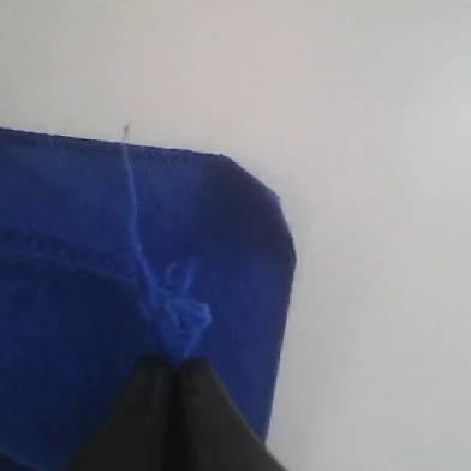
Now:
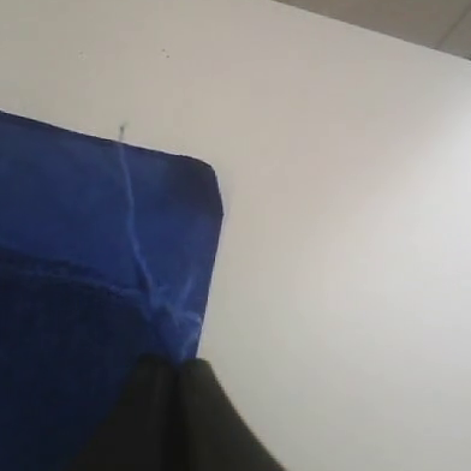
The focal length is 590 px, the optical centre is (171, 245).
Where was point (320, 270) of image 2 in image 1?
[459, 327]
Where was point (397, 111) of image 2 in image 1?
out of view
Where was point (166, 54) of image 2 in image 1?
out of view
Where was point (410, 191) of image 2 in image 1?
out of view
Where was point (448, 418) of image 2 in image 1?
out of view
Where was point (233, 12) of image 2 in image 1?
out of view
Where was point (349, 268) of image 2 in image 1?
out of view
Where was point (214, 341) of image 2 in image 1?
out of view
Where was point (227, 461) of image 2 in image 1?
on the gripper
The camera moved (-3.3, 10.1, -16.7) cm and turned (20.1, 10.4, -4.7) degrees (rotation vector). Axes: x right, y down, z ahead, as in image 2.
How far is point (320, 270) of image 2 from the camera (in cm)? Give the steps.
Match in image 1: (459, 327)
Lens distortion: small
With the camera's turn undone = (459, 327) rotated by (-20.1, -10.4, 4.7) degrees = (345, 566)
Shift in y = 566 - 270 = 296 px
Pixels from centre = 566 - 245 = 321 px
Depth = (focal length · move down - pixels from centre · move ahead) / shift = (590 · 10.1 - 321 · (-16.7)) / 296 = (5959 - (-5360.7)) / 296 = 11319.7 / 296 = 38.2 cm
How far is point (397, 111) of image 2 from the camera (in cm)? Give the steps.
Match in image 1: out of view, so can't triangulate
Estimated depth ≈ 46.8 cm
